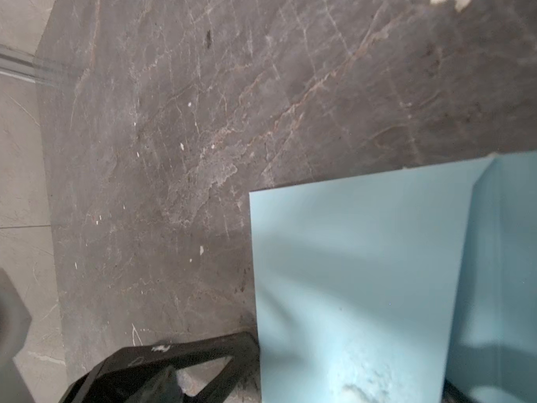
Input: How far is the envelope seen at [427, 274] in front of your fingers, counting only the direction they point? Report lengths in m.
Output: 0.013 metres
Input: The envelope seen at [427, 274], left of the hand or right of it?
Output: right
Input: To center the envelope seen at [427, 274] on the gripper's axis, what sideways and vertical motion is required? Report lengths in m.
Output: right by 0.045 metres and up by 0.034 metres
